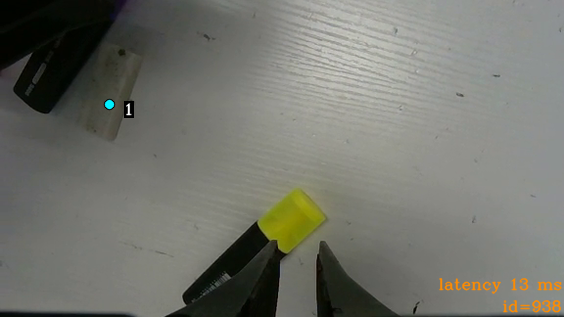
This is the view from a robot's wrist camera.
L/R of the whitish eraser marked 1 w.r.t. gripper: left
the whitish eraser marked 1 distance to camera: 22.5 centimeters
